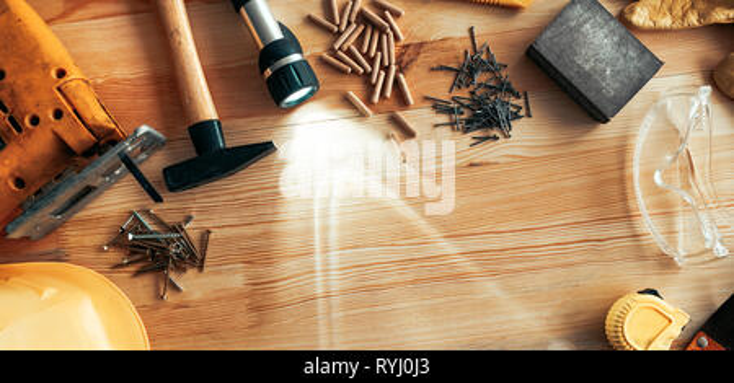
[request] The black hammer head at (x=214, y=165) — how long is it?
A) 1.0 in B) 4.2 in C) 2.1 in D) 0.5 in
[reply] B) 4.2 in
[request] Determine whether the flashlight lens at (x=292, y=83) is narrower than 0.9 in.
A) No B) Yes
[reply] A) No
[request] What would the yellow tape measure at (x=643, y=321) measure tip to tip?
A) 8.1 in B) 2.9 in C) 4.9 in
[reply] B) 2.9 in
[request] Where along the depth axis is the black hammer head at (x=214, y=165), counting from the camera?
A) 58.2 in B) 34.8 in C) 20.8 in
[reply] C) 20.8 in
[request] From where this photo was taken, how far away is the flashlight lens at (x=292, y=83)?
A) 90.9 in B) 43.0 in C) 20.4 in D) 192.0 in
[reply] C) 20.4 in
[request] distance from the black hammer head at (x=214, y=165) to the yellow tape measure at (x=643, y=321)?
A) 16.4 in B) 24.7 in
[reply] A) 16.4 in
